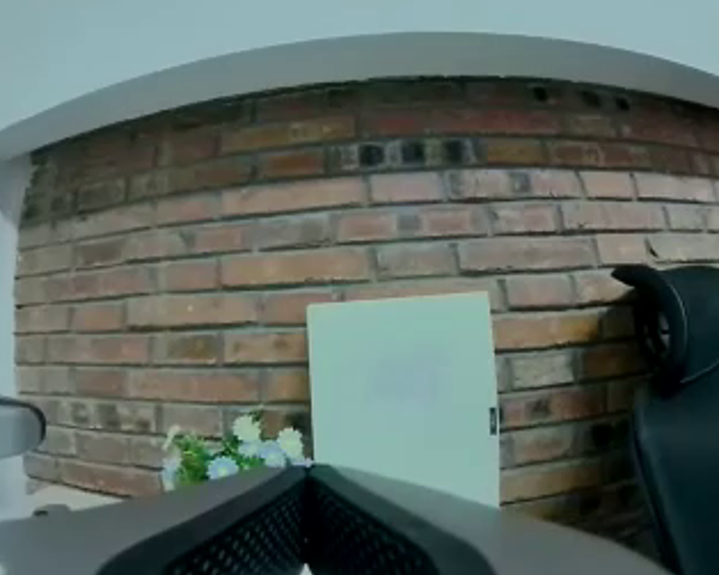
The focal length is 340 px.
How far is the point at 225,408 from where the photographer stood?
48.0 cm

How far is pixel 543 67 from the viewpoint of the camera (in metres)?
0.47

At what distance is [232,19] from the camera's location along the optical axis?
39.7 cm

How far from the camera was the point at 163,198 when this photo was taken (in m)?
0.52

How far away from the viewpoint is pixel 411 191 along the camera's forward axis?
52.8 centimetres

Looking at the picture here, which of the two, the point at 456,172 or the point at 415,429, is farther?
the point at 456,172

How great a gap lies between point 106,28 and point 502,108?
67.2 centimetres

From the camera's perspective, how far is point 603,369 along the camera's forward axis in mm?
494

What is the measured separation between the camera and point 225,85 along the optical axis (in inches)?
18.23

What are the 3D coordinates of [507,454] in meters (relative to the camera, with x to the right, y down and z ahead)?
(0.226, 0.247, 0.476)

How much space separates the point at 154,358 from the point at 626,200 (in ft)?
2.76

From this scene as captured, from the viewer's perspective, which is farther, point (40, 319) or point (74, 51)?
point (40, 319)

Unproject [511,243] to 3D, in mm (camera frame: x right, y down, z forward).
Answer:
(235, -67, 519)

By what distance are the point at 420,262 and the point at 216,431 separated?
402 mm

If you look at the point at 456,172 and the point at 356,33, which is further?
the point at 456,172

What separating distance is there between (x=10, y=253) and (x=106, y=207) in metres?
0.26

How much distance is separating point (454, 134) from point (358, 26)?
8.98 inches

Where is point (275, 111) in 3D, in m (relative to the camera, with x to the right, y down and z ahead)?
(-0.136, -0.303, 0.543)

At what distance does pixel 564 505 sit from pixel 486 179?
53.1 cm

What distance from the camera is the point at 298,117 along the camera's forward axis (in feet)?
1.78

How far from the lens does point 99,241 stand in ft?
1.69
